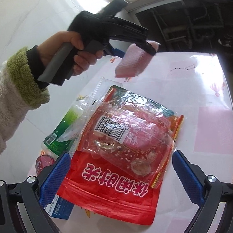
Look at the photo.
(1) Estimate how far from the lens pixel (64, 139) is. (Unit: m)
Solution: ~0.262m
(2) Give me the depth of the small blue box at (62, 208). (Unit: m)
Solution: ~0.181m
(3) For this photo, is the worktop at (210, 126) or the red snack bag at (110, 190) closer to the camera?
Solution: the red snack bag
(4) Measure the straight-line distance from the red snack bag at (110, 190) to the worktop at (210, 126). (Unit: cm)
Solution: ~19.0cm
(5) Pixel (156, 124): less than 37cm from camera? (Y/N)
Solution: Y
